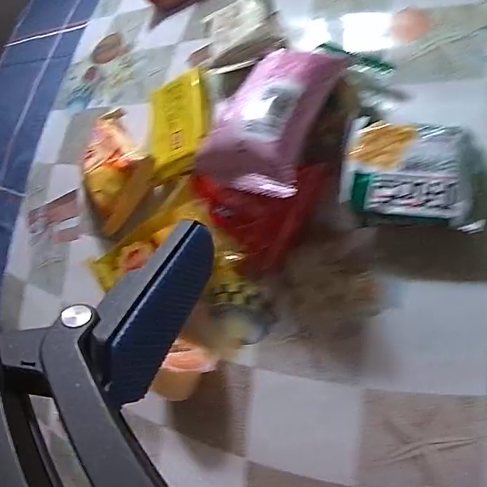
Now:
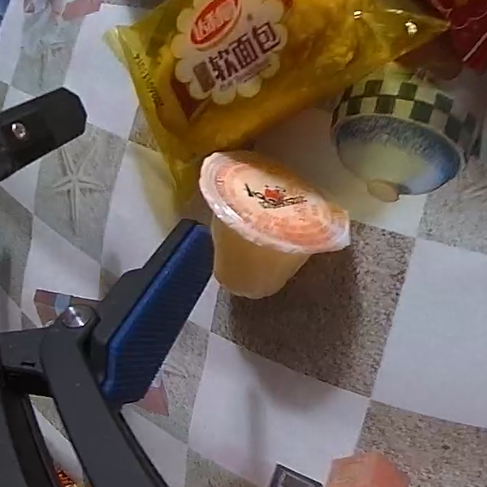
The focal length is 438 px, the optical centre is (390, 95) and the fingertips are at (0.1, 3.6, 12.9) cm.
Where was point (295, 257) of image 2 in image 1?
[192, 377]
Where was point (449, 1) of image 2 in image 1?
[245, 241]
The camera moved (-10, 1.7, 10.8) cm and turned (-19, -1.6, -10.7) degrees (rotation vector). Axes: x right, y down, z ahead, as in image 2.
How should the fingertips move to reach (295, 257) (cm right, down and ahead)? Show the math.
Same point in image 1: (192, 377)
Lens distortion: too large to triangulate
Depth by eye ~ 11.0 cm
Right of the camera ~ -2.5 cm
Down from the camera ~ 4.3 cm
Offset = (right, down, depth) - fingertips = (-2.5, 4.3, 11.0) - (0.1, 3.6, 12.9) = (-2.6, 0.7, -1.9) cm
Between the fingers? maybe
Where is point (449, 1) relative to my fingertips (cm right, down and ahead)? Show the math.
Same point in image 1: (245, 241)
Lens distortion: too large to triangulate
Depth by eye ~ 13.2 cm
Right of the camera = (x - centre x) * depth / focal length = (449 - 390) * 13.2 / 438 = 1.8 cm
Down from the camera = (y - centre y) * depth / focal length = (1 - 95) * 13.2 / 438 = -2.8 cm
Offset = (right, down, depth) - fingertips = (1.8, -2.8, 13.2) - (0.1, 3.6, 12.9) = (1.7, -6.4, 0.3) cm
Between the fingers? no
